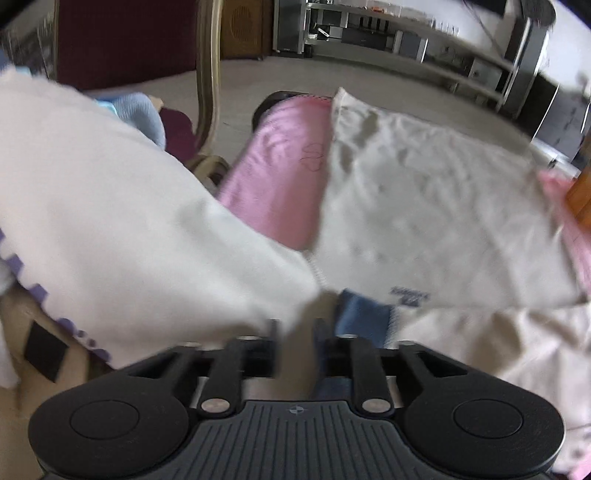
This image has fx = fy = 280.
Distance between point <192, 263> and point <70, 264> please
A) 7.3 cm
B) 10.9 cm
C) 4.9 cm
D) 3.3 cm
A
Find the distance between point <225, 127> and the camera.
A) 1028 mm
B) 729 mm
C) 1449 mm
A
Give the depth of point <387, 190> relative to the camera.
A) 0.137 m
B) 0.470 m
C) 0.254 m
C
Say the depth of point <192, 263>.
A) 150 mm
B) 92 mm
A
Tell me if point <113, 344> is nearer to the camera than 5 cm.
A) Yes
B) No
B
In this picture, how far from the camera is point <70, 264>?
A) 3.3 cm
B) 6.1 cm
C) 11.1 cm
C
